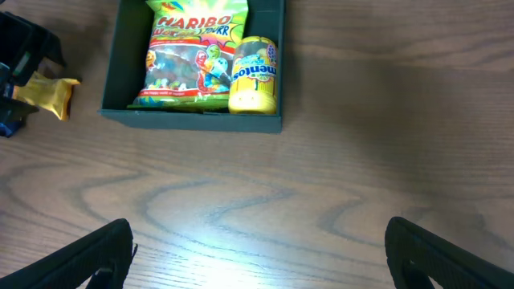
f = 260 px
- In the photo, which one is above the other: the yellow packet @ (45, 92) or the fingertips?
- The yellow packet @ (45, 92).
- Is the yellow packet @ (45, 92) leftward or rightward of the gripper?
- Left.
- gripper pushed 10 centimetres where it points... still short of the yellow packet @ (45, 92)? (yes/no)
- Yes.
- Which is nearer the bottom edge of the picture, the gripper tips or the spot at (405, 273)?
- The spot at (405, 273).
